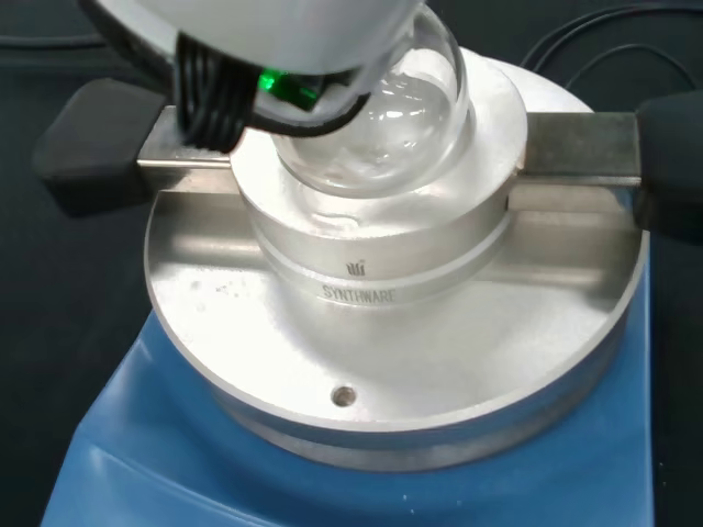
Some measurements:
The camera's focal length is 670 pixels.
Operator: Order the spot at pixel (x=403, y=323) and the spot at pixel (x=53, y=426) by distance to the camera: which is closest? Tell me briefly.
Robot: Looks like the spot at pixel (x=403, y=323).
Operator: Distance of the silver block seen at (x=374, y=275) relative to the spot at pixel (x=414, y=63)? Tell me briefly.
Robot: 0.052 metres or so.
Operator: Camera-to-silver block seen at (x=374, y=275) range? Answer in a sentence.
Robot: Its depth is about 0.168 metres.
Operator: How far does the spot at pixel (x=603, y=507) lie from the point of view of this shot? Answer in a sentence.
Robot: That's 0.171 metres.
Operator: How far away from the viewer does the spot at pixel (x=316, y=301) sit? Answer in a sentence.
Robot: It's about 0.181 metres away.
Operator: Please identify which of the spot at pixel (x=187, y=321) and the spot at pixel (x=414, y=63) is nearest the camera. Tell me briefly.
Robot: Should be the spot at pixel (x=414, y=63).
